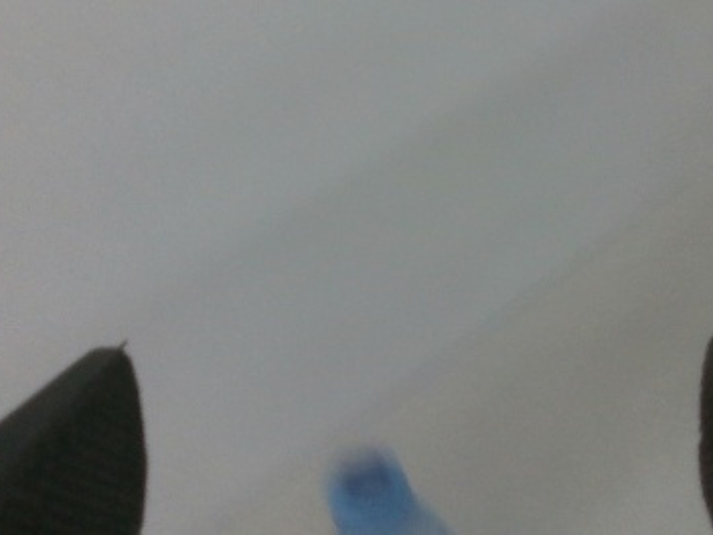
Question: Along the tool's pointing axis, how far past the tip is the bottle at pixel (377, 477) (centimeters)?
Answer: 19.4 cm

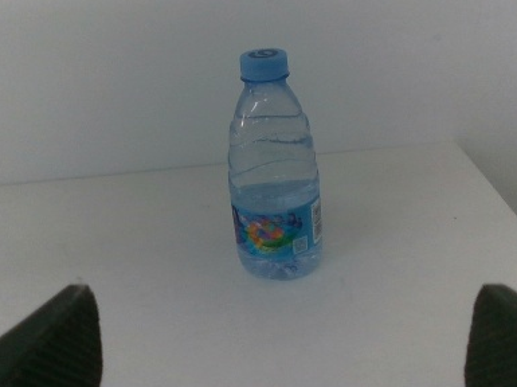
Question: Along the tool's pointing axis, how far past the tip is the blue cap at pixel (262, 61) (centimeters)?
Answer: 29.2 cm

